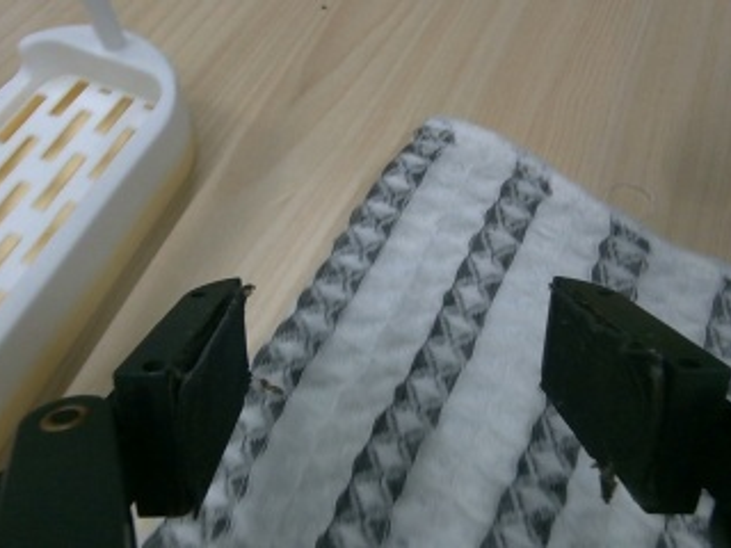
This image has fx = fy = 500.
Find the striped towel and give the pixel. x=512, y=343
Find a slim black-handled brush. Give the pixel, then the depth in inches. I don't see the slim black-handled brush anywhere in the frame.
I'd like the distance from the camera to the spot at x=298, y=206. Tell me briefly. Approximately 6.5 inches.
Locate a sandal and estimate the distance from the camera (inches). I'd need a view that shows the sandal, and this one doesn't.
